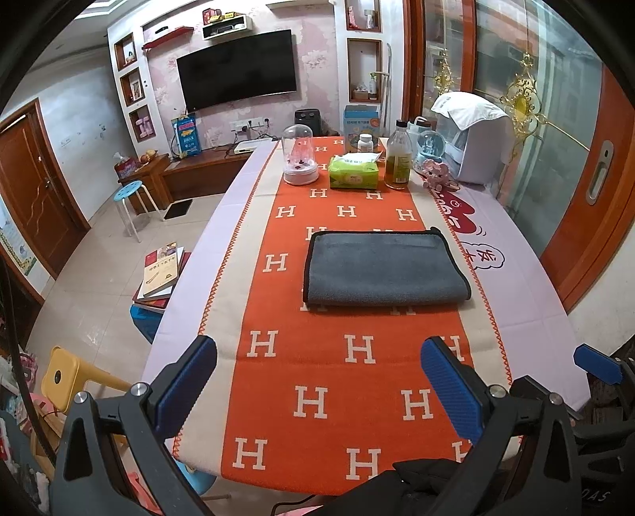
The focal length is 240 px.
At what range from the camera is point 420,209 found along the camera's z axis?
59.1cm

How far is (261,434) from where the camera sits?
0.27 metres

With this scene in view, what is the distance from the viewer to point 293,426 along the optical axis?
28.2 centimetres

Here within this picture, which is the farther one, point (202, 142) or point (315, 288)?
point (202, 142)

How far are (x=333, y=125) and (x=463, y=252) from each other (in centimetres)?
207.0

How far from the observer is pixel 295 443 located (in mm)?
265

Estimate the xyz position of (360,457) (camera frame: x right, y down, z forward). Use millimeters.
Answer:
(58, 246, 246)

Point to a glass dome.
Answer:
(299,160)

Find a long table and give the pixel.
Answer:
(527, 302)

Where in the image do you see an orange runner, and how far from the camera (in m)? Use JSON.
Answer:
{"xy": [336, 358], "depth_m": 0.348}

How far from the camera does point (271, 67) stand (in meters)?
1.58

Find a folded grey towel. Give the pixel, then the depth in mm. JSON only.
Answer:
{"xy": [381, 267], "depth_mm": 450}

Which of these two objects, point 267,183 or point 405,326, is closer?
point 405,326

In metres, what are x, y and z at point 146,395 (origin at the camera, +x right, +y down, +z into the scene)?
(-0.059, 0.044, 0.061)

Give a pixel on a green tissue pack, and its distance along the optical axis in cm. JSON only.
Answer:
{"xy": [353, 173], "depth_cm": 62.6}

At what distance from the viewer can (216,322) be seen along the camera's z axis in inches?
15.74

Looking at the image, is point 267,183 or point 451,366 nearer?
point 451,366

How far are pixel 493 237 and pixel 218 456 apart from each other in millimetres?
739

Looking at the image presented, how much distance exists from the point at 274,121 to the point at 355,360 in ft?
7.69

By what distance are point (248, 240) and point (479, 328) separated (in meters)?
0.51

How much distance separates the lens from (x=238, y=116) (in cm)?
197.5

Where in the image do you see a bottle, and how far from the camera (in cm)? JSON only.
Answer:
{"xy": [397, 156], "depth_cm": 58.2}

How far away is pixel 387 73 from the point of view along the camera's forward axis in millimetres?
1519
